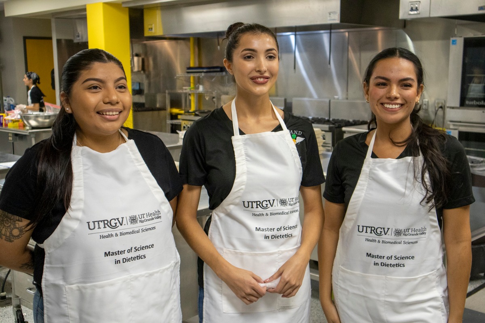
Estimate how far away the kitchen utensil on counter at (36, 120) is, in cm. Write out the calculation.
Opposite edges: (20, 115), (57, 115)
True span ≈ 39.2 cm
Span in pixels = 57 - 20 = 37 px
Focal length ≈ 480 px
Depth = focal length · true span / span in pixels = 480 · 39.2 / 37 = 508.5 cm
